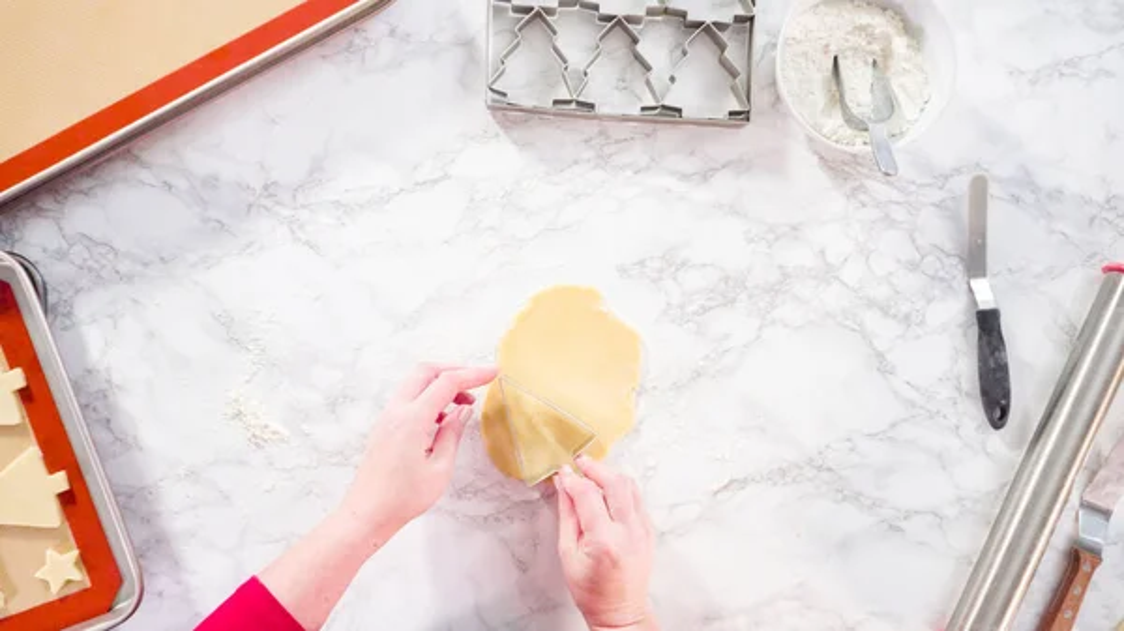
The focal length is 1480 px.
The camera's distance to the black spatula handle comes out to 4.4 feet.
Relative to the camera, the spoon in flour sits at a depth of 4.3 feet.
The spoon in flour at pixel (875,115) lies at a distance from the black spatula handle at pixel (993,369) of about 0.8 feet.
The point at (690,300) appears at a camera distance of 4.4 feet.
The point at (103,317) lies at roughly 4.4 feet from the camera.
